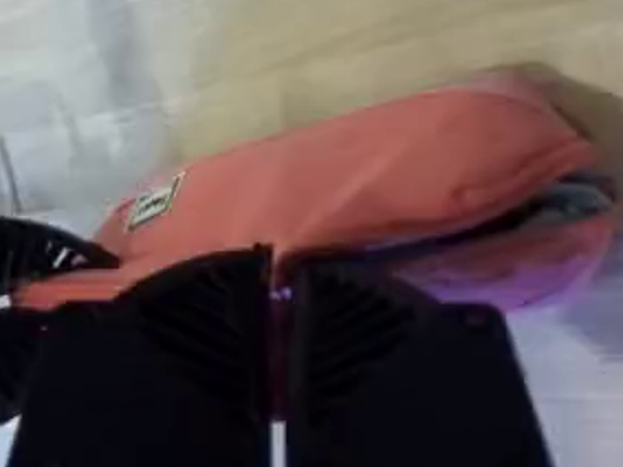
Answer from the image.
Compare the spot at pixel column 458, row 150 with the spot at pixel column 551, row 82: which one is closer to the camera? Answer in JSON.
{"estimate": "spot at pixel column 458, row 150"}
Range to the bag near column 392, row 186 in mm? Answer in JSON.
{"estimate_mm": 224}
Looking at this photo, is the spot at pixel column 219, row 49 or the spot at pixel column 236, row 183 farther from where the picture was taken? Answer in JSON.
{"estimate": "spot at pixel column 219, row 49"}
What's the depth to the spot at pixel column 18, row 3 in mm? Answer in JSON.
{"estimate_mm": 418}
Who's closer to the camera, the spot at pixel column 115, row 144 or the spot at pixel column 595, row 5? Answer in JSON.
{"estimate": "spot at pixel column 595, row 5"}
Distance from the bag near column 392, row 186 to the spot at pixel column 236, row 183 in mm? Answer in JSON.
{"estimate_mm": 68}
